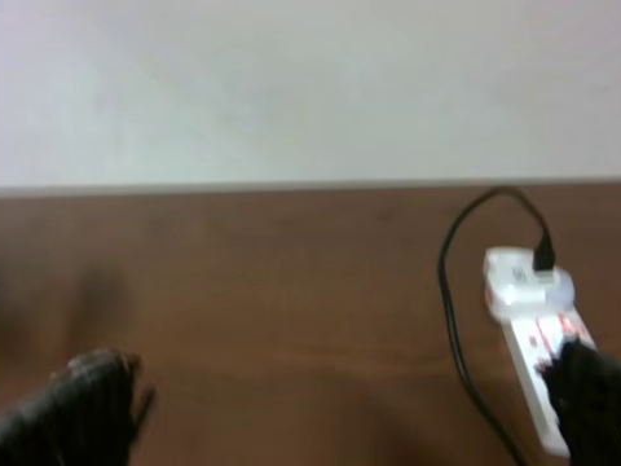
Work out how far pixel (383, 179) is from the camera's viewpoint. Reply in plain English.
Around 0.645 m.

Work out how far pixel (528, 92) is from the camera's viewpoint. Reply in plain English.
Around 0.545 m.

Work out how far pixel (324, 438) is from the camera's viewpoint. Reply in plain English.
Around 0.318 m.

